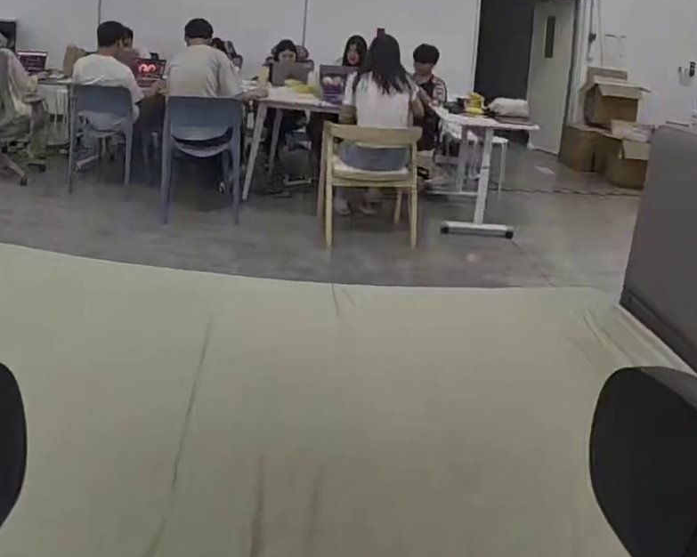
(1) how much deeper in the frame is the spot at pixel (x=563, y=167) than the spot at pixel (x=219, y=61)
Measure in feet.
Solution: 9.6 ft
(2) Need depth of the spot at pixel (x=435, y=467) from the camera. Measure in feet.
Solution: 2.7 ft
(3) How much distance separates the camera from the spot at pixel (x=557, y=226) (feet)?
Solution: 12.0 ft
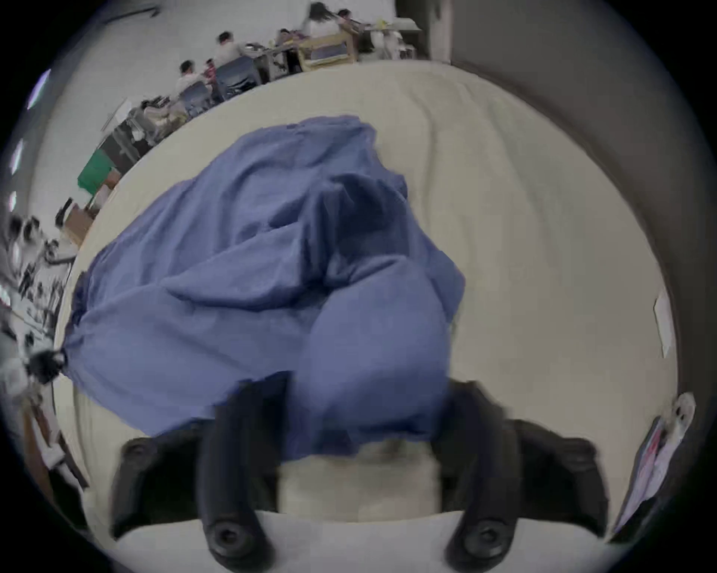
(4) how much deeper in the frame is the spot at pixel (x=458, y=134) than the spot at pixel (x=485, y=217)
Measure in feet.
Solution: 0.2 ft
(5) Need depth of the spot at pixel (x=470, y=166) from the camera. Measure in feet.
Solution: 0.6 ft
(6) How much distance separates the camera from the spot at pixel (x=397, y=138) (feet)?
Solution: 0.7 ft
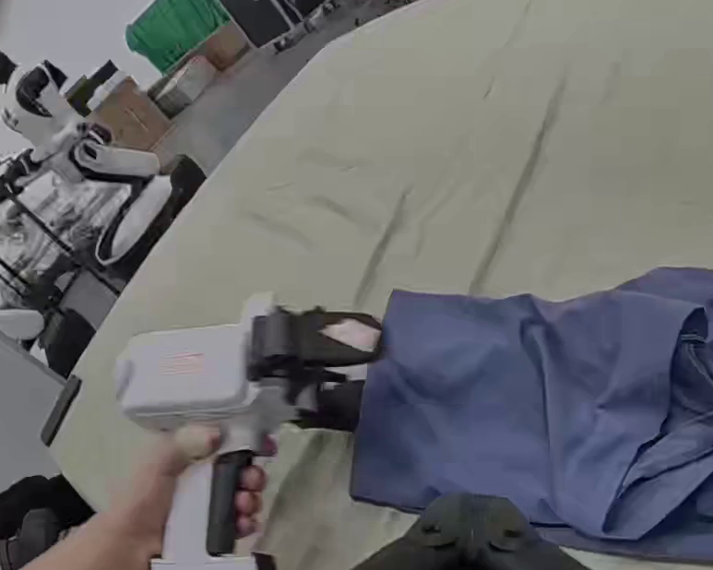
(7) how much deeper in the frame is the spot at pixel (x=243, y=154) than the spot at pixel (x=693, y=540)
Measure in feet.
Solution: 3.6 ft
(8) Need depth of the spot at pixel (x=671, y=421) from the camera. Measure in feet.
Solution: 0.8 ft
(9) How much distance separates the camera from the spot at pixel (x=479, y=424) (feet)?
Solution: 1.1 ft
